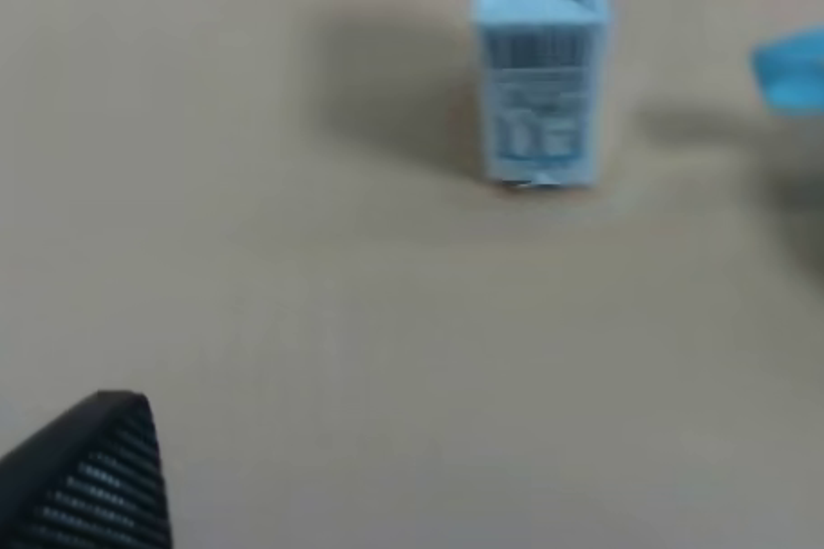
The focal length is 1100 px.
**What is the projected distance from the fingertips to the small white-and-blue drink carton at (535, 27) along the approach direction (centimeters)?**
23.2cm

